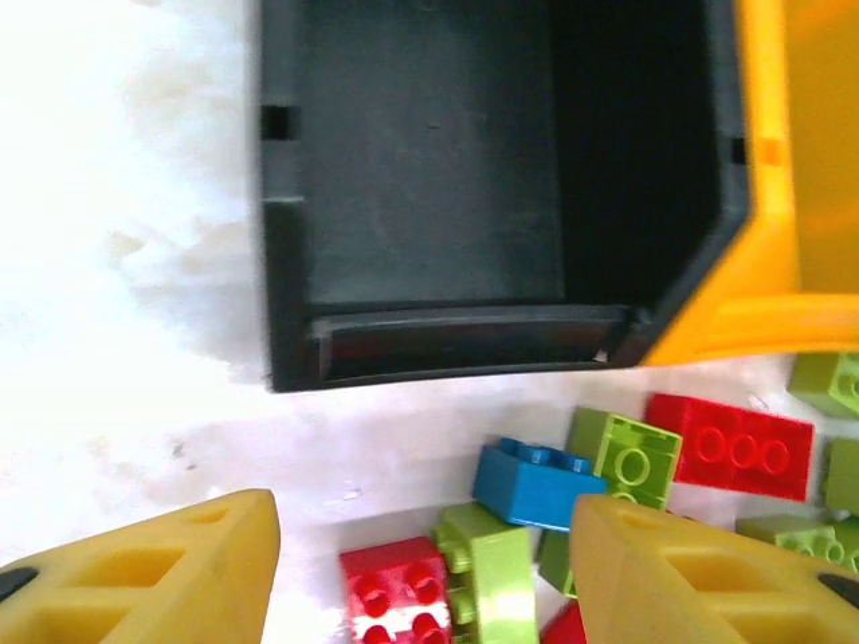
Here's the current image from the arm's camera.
If this photo were mirrored left-to-right, would the blue brick at pixel 530,485 then appear to the right of the small red brick at pixel 396,591?
no
Measured horizontally, which is nearer the left border of the photo: the blue brick at pixel 530,485 or the small red brick at pixel 396,591?
the small red brick
If the orange bin at pixel 785,201 gets towed away from the middle of the image, which side goes last, right or left?
left
